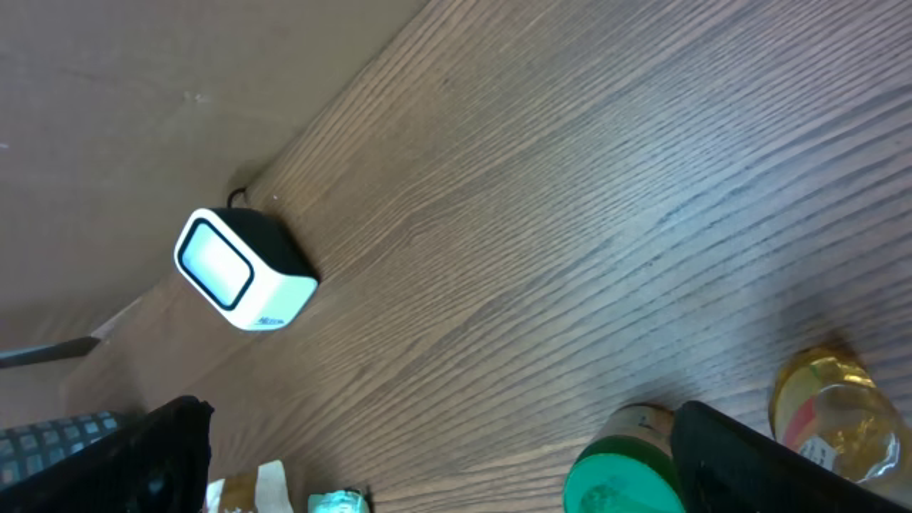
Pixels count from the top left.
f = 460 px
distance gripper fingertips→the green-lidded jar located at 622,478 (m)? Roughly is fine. 0.19 meters, roughly.
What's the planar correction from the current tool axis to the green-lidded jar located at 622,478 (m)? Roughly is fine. You'd move 0.09 meters right and 0.14 meters down.
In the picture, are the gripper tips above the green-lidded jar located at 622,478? Yes.
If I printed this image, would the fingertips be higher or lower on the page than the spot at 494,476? In the image, the fingertips appear higher than the spot at 494,476.
